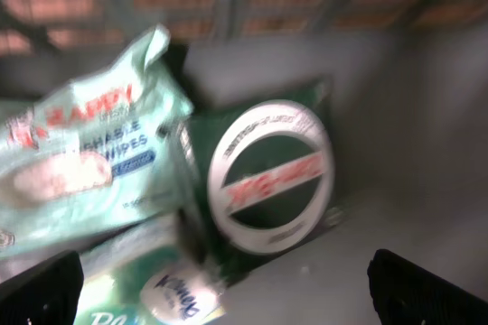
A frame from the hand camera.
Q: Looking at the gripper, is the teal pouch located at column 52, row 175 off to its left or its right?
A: Left
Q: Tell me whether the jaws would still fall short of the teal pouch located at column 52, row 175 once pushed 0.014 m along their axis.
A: Yes
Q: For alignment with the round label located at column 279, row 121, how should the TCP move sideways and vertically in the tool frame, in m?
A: 0.02 m to the right and 0.04 m up
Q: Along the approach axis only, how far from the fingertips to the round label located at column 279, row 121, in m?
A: 0.04 m
